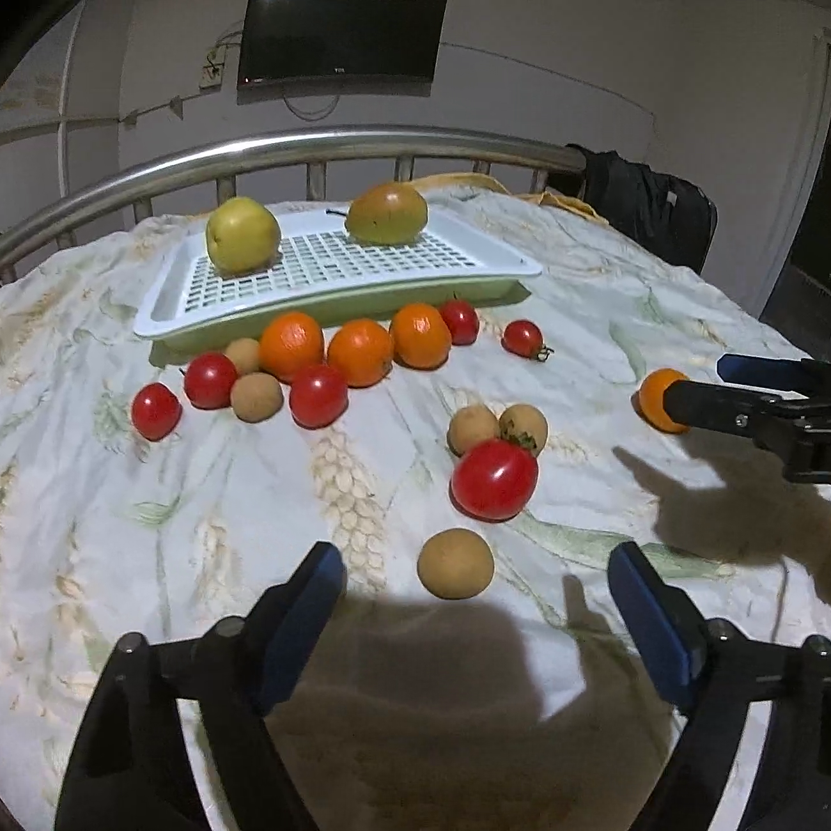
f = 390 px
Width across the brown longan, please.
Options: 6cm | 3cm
3cm
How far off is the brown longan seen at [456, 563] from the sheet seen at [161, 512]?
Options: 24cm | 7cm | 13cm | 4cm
13cm
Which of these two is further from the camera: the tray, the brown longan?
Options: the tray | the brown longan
the tray
